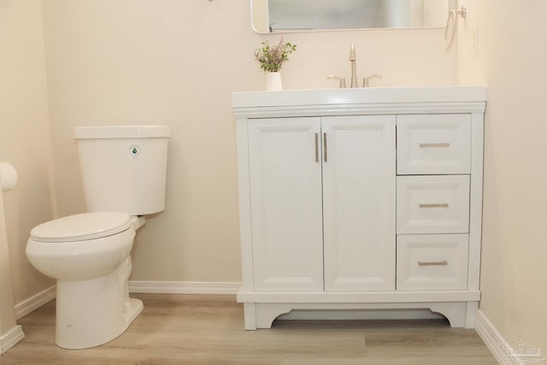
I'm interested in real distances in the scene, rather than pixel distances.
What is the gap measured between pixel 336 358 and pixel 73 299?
3.21 ft

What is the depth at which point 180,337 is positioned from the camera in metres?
1.72

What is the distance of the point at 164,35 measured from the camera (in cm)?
211

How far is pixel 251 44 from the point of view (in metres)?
2.07

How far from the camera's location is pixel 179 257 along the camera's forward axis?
2.22 metres

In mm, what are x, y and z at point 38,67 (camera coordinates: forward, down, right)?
(2154, -560, -1148)

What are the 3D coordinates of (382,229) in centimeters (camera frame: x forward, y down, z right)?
(166, 18, 41)

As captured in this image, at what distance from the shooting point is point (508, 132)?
1405mm

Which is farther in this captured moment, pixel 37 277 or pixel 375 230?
pixel 37 277

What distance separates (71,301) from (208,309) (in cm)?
59

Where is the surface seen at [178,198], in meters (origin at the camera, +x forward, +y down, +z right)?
(2.18, 0.08, -0.47)

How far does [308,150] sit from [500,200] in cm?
68

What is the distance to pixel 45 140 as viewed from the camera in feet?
7.20

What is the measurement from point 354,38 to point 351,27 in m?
0.05

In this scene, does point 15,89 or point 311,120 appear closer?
point 311,120

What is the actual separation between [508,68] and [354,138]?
0.54 meters

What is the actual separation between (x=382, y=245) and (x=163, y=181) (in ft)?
3.36

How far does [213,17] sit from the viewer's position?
2074 millimetres

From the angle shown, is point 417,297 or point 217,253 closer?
point 417,297

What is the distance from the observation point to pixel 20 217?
201 cm

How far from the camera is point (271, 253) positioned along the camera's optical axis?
5.58 ft
